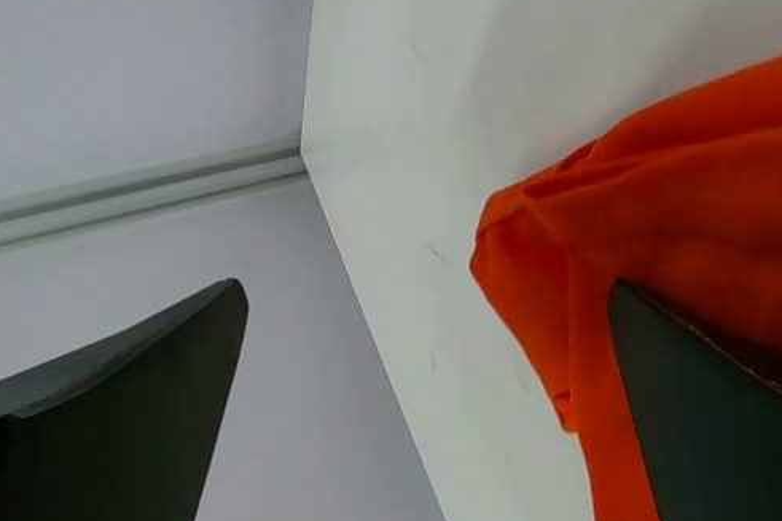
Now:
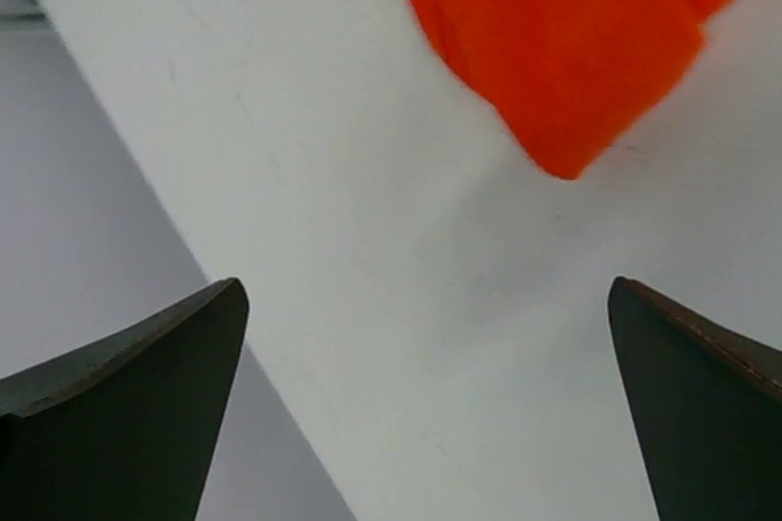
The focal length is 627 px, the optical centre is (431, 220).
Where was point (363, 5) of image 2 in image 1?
out of view
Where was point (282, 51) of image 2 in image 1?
[550, 457]
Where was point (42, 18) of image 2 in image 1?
[306, 173]
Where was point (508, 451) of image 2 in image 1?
out of view
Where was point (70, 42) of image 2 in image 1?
[329, 222]
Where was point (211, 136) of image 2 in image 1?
[459, 433]
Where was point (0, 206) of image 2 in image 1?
[261, 404]
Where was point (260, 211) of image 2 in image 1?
out of view
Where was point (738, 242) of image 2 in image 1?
out of view
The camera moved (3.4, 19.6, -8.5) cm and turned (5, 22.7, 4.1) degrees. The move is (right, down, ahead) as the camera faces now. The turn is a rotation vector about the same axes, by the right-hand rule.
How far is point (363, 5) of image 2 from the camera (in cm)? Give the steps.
In image 1: out of view, so can't triangulate
Depth by eye: about 26.8 cm
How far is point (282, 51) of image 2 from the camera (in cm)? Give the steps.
In image 1: (550, 457)
Lens distortion: small
Without the rotation = (550, 457) rotated by (-5, -22.7, -4.1) degrees = (318, 522)
Shift in y = 522 - 51 = 471 px
Pixels from centre = 522 - 220 = 302 px
Depth = (focal length * move down - pixels from centre * move ahead) / shift = (627 * 19.6 - 302 * (-8.5)) / 471 = (12289.2 - (-2567)) / 471 = 14856.2 / 471 = 31.5 cm
